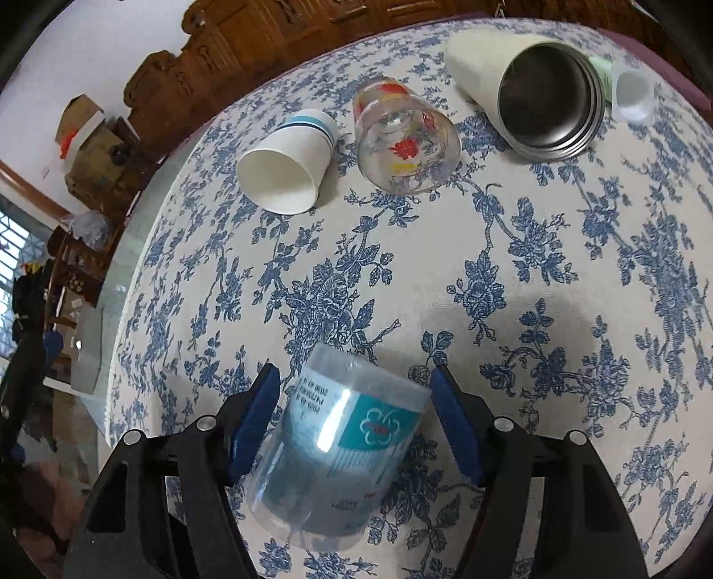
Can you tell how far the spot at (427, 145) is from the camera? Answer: 176 mm
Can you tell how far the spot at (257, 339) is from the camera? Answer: 188 mm
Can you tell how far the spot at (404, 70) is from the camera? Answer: 262 mm
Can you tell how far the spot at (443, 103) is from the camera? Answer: 205 mm
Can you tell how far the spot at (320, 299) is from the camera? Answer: 177 mm
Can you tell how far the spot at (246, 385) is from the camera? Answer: 178 mm
